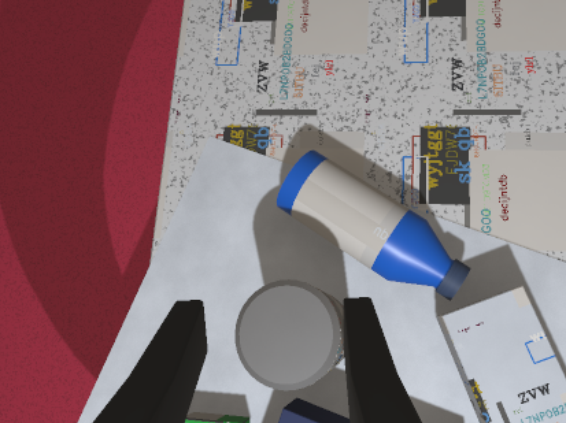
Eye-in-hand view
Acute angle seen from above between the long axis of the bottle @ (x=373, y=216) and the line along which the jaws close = 36 deg
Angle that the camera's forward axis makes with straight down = 16 deg
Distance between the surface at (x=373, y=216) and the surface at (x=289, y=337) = 120 mm
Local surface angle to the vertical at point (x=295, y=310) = 90 deg
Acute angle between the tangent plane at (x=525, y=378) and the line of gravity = 90 deg
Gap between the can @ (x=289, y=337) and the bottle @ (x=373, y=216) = 35 mm
